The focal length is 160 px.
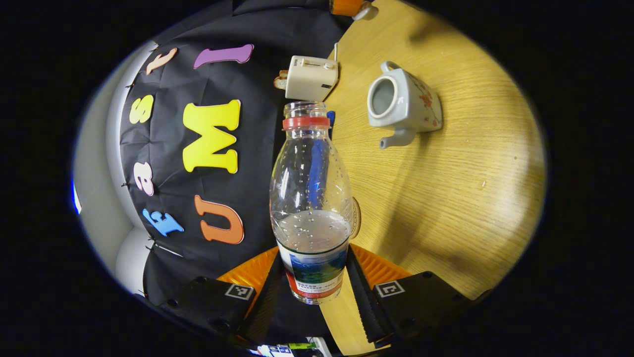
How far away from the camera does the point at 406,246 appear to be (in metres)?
0.175

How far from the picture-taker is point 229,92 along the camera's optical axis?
1.656 feet

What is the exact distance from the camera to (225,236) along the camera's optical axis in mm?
686

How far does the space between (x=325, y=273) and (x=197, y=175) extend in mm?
738

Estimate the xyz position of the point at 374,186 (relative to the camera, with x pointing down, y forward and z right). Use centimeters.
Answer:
(1.0, 27.3, 10.7)

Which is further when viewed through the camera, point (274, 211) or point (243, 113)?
point (243, 113)

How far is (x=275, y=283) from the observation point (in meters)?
0.090

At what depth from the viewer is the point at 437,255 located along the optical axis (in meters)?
0.121

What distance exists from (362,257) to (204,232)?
88.2 cm

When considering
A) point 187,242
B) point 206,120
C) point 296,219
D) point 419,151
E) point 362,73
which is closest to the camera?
point 296,219

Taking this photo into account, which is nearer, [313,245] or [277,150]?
[313,245]

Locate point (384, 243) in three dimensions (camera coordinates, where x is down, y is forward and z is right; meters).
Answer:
(0.115, 0.225, 0.112)

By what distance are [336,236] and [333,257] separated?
0.020 metres

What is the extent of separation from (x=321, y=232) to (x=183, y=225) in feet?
3.199

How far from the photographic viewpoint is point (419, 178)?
17.4 cm

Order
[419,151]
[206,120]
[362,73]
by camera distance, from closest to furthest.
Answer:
[419,151]
[362,73]
[206,120]

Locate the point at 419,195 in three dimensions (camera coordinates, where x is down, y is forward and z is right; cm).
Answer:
(1.9, 17.1, 13.3)

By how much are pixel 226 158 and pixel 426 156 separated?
665 mm

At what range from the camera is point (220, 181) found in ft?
1.995

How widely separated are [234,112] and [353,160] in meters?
0.531

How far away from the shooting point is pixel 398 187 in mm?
213

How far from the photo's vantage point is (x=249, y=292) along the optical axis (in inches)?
2.47

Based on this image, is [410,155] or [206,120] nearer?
[410,155]
